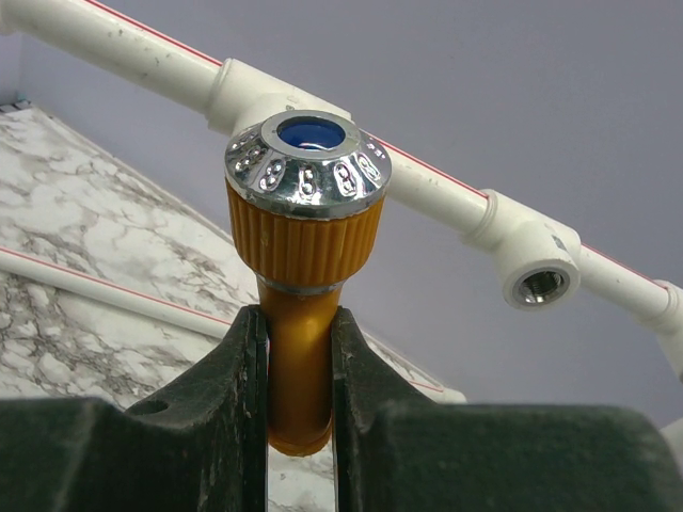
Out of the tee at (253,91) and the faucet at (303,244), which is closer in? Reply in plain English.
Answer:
For the tee at (253,91) versus the faucet at (303,244), closer to the camera is the faucet.
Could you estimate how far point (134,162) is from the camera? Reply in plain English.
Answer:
The z-distance from the camera to point (134,162) is 76.3 cm.
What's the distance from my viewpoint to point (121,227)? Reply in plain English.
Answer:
The range from the camera to point (121,227) is 64.7 cm.
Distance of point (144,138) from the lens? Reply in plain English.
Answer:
Relative to the camera, point (144,138) sits at a depth of 73.6 cm.
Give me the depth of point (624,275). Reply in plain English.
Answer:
From where the picture was taken, point (624,275) is about 28.8 cm away.
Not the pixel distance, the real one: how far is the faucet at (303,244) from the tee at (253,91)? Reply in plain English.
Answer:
The vector from the faucet at (303,244) to the tee at (253,91) has a length of 13.3 cm.
